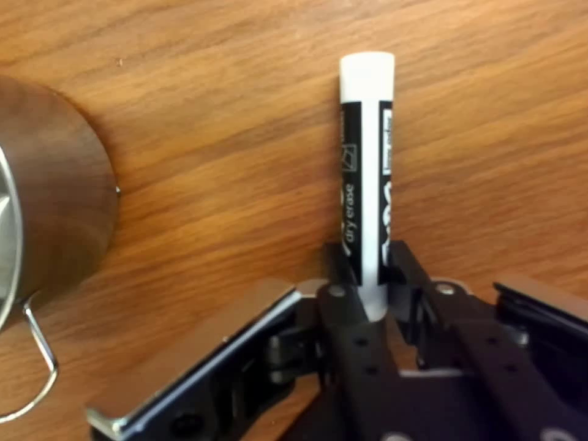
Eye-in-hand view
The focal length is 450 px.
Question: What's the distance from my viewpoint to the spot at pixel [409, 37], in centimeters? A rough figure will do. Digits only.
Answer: 17

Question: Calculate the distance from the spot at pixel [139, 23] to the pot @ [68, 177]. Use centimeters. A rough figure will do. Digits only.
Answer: 7

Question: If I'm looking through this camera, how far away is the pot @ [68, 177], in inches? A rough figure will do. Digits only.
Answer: 6

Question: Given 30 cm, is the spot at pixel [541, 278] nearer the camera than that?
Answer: yes

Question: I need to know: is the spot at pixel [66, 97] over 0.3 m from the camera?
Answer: no

